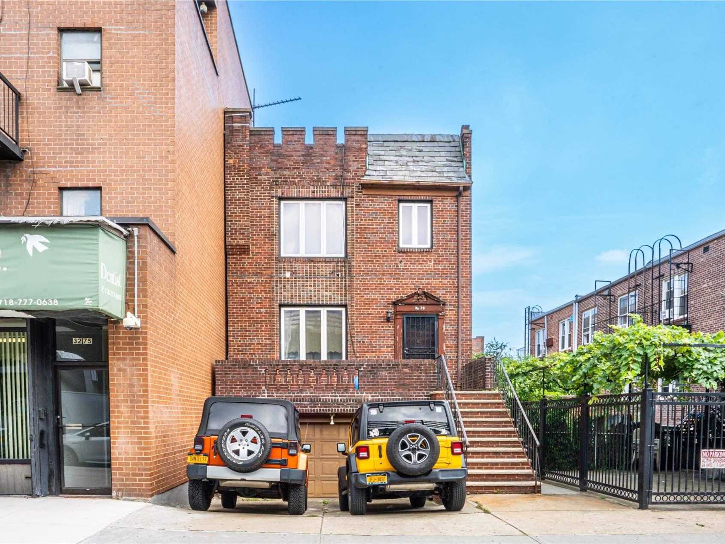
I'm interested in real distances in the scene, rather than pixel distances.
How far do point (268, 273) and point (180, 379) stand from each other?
21.5 ft

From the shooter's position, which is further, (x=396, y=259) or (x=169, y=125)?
(x=396, y=259)

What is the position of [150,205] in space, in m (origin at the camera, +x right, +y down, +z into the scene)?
(-4.13, -1.29, 13.50)

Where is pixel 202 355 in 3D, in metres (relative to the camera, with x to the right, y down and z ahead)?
(-3.80, 1.99, 16.53)

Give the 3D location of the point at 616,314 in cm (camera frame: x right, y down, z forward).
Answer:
(1230, 204, 3322)

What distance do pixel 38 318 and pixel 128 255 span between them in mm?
1755

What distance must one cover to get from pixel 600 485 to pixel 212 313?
10.2m

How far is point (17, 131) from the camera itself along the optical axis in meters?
13.8

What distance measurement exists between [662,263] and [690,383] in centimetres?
1559

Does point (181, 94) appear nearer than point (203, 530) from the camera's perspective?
No

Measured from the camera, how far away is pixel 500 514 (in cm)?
1076

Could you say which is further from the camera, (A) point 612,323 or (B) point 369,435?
(A) point 612,323

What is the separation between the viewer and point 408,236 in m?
20.6

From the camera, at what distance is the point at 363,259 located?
20252 millimetres

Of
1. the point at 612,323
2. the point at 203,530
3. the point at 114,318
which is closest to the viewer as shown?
the point at 203,530

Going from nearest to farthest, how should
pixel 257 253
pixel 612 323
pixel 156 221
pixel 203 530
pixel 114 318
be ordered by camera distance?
pixel 203 530 → pixel 114 318 → pixel 156 221 → pixel 257 253 → pixel 612 323

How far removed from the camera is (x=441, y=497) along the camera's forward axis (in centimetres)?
1093

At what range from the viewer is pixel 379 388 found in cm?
1750

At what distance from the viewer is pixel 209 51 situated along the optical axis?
1797cm

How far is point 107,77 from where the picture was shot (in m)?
13.9

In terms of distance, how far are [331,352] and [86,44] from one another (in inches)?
407

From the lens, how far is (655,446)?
605 inches

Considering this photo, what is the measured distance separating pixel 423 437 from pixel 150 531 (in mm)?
3961
